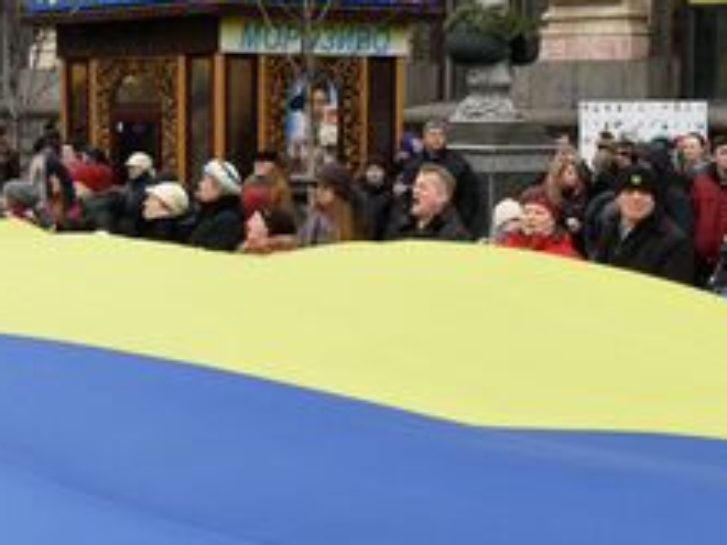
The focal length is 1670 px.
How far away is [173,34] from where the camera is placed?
18922mm

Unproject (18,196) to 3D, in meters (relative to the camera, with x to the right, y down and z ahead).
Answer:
(-2.56, -0.56, 12.23)

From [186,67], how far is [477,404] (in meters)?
15.3

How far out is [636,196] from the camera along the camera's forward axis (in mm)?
8607

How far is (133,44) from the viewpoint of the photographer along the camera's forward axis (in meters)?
19.4

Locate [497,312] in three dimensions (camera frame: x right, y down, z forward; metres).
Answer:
(0.36, 0.11, 4.77)

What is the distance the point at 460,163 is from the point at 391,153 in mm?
7649

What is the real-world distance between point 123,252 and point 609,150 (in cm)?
865

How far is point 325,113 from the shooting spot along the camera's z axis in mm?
19293

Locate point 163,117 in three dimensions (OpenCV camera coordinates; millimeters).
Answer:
(-2277, -1780, 19022)

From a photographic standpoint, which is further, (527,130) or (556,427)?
(527,130)

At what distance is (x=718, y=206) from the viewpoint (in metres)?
12.4

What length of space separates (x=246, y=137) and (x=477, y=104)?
297cm

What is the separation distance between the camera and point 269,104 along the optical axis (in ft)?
62.7

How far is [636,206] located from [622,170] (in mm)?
659

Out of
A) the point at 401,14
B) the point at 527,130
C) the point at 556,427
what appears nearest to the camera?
the point at 556,427

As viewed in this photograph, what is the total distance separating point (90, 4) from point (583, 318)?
51.3 feet

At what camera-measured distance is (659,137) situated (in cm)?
1867

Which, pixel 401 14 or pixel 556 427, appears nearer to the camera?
pixel 556 427

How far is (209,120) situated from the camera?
18826mm

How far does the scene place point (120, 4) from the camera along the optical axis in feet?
62.7

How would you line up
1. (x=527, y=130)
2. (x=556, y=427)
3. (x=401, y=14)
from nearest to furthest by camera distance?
(x=556, y=427) → (x=527, y=130) → (x=401, y=14)
